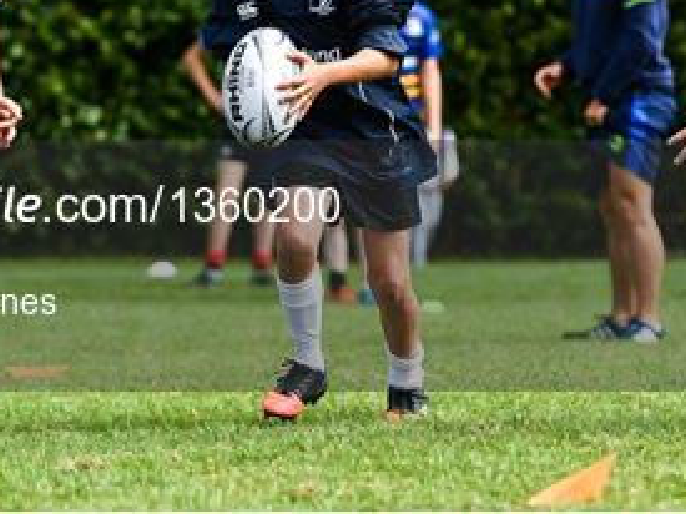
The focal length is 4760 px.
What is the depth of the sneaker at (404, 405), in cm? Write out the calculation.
Opposite edges: (386, 403), (428, 403)
Real span across the view ≈ 11.3 cm
Span in pixels = 428 - 386 = 42 px
Distance = focal length * real span / span in pixels = 4760 * 11.3 / 42 = 1280.7 cm
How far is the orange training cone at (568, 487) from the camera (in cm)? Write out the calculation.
Opposite edges: (527, 505), (616, 456)
Real span across the view ≈ 20.4 cm
Span in pixels = sqrt((616 - 527)^2 + (505 - 456)^2) = 102 px
Distance = focal length * real span / span in pixels = 4760 * 20.4 / 102 = 952.0 cm
